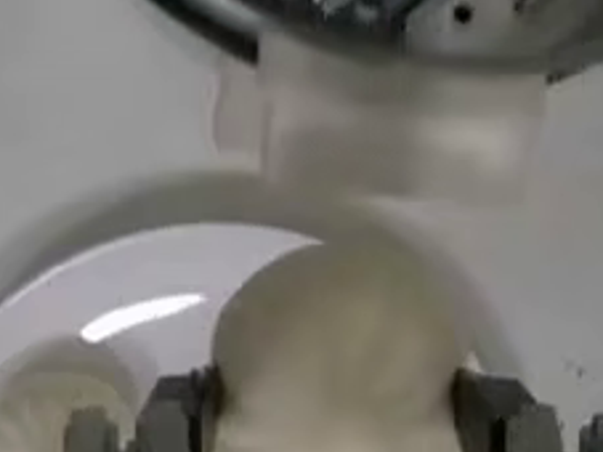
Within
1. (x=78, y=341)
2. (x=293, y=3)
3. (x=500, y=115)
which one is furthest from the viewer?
(x=78, y=341)

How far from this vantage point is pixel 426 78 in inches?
9.81

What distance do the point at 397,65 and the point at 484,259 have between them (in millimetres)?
241

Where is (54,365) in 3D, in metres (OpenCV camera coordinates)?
(-0.119, 0.067, 0.422)

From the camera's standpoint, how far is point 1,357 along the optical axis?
417 mm

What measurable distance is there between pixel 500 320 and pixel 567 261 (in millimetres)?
48

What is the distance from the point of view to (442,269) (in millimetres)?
460

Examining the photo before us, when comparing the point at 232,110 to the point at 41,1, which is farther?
the point at 41,1

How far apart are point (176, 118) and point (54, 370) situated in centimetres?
13.8

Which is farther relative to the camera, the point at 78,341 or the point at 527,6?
the point at 78,341

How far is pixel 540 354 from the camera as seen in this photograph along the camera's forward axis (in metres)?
0.467

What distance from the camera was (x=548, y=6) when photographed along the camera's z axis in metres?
0.309

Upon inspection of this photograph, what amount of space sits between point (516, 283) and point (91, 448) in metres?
0.333

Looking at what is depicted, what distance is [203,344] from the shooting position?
0.439m

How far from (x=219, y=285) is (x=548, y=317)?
0.177 m

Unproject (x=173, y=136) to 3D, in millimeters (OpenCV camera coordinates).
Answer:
(-65, -46, 444)

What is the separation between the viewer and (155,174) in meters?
0.443

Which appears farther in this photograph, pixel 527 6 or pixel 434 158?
pixel 527 6

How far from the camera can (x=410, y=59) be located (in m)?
0.238

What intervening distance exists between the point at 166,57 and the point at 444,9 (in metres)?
0.182

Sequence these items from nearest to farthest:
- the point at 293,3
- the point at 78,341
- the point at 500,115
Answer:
1. the point at 500,115
2. the point at 293,3
3. the point at 78,341

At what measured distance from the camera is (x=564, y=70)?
24.1 centimetres

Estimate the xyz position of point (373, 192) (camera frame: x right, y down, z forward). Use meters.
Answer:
(0.022, -0.010, 0.264)
